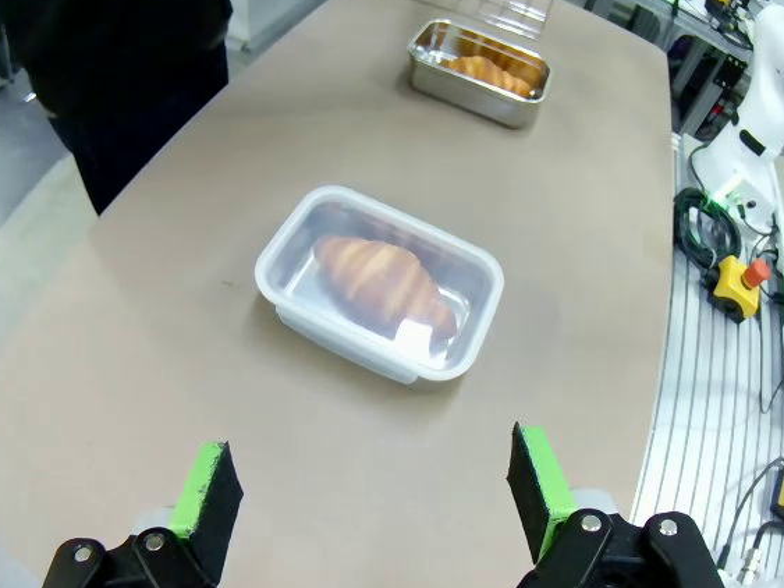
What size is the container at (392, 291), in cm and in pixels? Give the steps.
Actual span ≈ 20.6 cm
Opposite edges: (273, 237), (483, 336)
Span in pixels = √((483 − 273)² + (336 − 237)²) = 232 px
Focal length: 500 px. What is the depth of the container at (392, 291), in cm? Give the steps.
Depth = focal length × actual span ÷ span in pixels = 500 × 20.6 ÷ 232 = 44.4 cm
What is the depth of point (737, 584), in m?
0.424
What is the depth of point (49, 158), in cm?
165.0
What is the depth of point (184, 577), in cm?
8.5
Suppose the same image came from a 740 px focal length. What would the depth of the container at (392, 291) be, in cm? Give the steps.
Depth = focal length × actual span ÷ span in pixels = 740 × 20.6 ÷ 232 = 65.7 cm
